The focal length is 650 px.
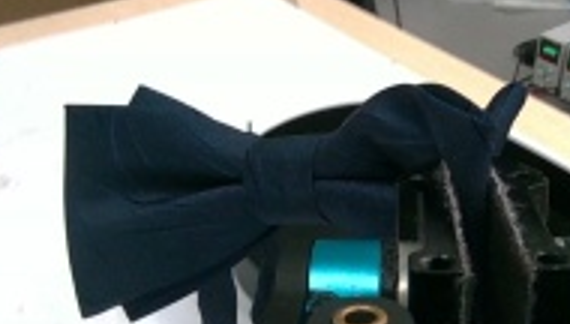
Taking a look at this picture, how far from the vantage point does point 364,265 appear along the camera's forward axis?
0.08 metres

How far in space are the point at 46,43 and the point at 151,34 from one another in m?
0.08

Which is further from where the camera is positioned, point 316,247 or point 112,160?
point 112,160

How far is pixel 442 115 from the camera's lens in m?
0.10

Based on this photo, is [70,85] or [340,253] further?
[70,85]

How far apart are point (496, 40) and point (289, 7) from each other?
166.3 cm

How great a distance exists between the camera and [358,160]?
0.11 meters

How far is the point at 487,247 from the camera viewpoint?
95 mm

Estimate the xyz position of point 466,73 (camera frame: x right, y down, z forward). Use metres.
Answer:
(0.141, -0.068, 0.491)

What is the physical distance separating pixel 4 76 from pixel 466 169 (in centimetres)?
45.9

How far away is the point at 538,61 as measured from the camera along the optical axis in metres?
1.76

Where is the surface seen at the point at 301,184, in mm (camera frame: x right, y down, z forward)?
(3, 4, 115)

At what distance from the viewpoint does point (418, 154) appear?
0.329 ft

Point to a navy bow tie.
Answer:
(211, 199)

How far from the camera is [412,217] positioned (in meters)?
0.09

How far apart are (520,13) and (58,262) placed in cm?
220.4

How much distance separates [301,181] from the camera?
114 millimetres

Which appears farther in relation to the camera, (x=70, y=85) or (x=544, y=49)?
(x=544, y=49)
